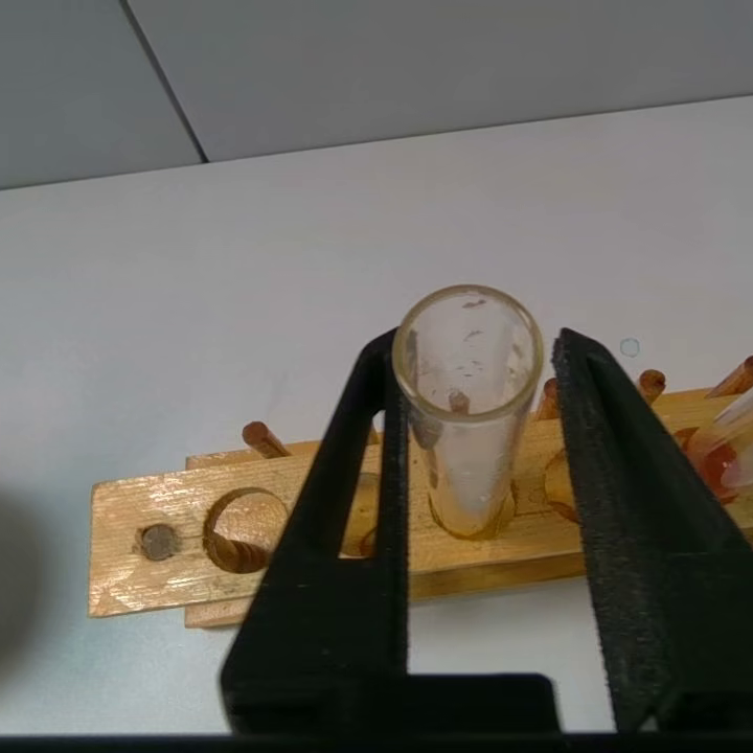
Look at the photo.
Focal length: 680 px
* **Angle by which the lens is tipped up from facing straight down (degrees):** 24
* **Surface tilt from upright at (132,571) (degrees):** 89
